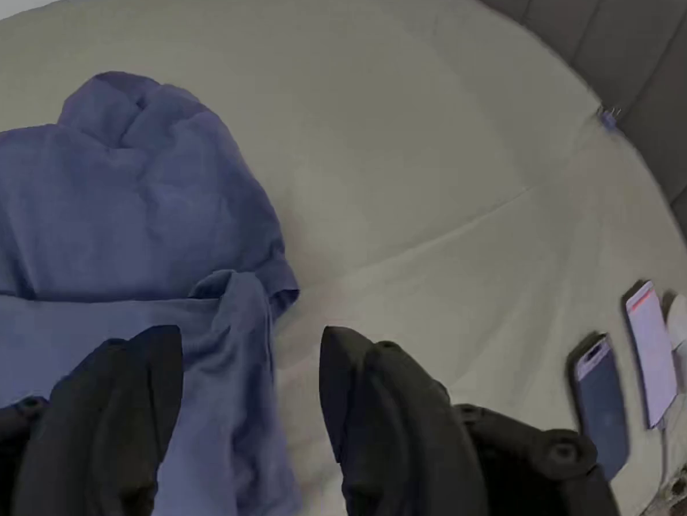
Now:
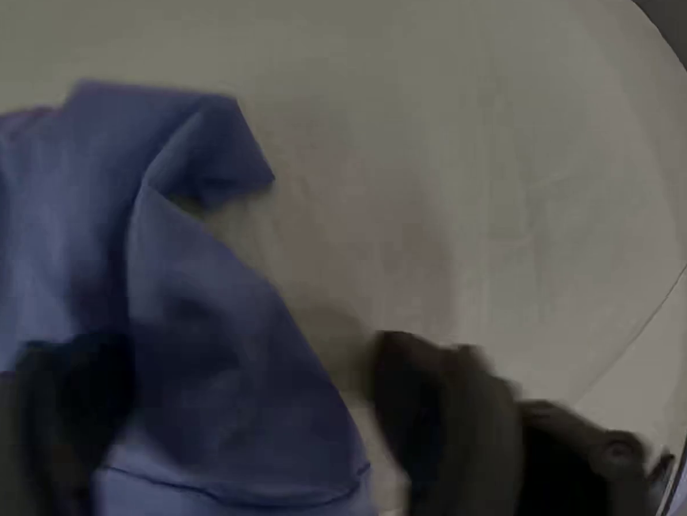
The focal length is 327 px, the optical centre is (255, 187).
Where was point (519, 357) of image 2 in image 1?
[356, 220]
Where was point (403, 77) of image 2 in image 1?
[283, 106]
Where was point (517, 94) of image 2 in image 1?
[358, 104]
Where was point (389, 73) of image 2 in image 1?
[275, 105]
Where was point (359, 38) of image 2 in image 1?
[261, 91]
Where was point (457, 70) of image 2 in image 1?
[317, 98]
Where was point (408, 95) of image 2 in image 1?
[284, 114]
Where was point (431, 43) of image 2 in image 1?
[303, 87]
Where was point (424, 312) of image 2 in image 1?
[290, 198]
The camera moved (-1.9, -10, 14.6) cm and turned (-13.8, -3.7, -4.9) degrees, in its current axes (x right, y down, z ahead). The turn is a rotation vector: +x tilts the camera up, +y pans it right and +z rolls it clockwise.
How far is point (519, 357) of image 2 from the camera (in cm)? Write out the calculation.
Match in image 1: (356, 220)
Lens distortion: too large to triangulate
Estimated depth ≈ 9.9 cm
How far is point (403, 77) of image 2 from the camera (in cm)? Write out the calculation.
Match in image 1: (283, 106)
Lens distortion: too large to triangulate
Estimated depth ≈ 16.1 cm
